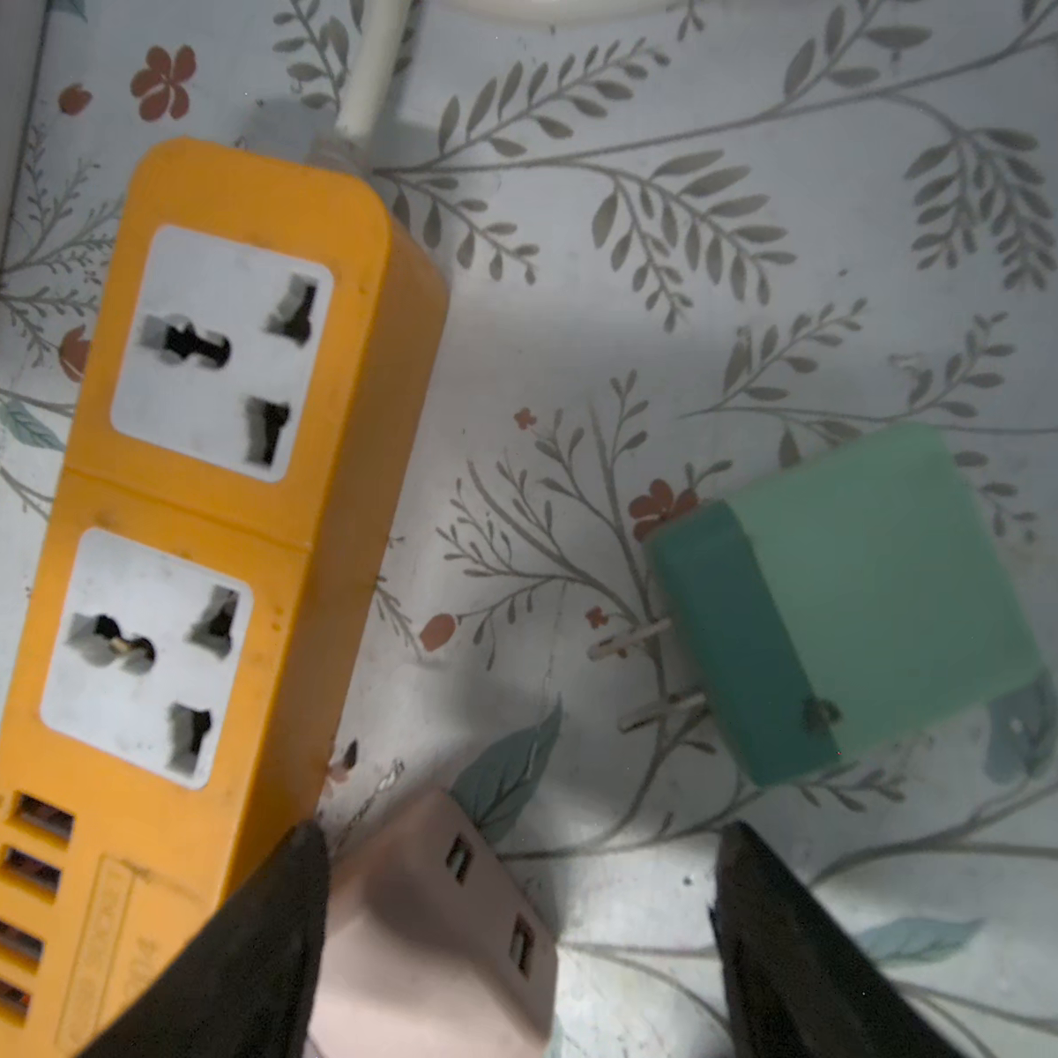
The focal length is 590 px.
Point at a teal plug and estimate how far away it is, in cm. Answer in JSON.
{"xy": [849, 626], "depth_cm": 8.8}
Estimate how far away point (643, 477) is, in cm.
11.9
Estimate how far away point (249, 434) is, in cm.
10.0
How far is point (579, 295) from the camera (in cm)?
12.1
